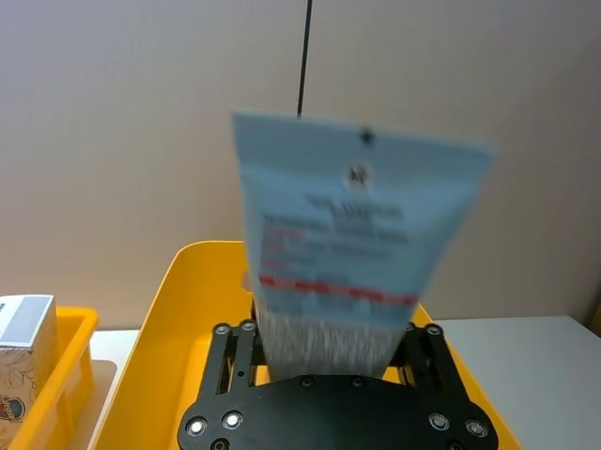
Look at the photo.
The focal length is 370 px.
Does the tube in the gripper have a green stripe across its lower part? No, the stripe across the lower part of the tube is red.
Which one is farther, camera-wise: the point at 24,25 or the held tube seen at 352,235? The point at 24,25 is farther.
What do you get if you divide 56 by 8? Dividing 56 by 8 gives 7.
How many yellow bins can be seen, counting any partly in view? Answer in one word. Two
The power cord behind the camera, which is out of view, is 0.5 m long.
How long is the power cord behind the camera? 0.5 m
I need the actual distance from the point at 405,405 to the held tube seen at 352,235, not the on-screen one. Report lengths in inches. roughly 2 inches
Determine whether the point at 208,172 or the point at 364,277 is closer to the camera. The point at 364,277, it seems.
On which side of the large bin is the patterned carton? The patterned carton is to the left of the large bin.
